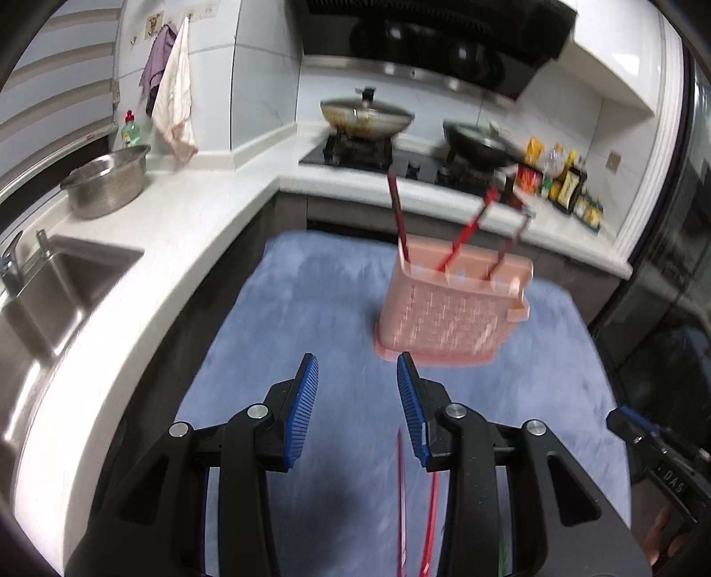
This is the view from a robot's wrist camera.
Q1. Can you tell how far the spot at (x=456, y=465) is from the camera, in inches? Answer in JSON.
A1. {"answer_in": 2.2}

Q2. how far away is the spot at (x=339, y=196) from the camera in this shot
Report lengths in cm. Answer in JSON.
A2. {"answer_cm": 65.9}

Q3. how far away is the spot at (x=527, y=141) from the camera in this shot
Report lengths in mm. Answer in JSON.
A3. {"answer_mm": 952}

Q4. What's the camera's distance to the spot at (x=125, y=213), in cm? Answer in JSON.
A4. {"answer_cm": 43.0}

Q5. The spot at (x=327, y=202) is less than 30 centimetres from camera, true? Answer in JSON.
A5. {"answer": false}

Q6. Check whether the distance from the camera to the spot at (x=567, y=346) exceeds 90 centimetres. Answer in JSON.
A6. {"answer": false}

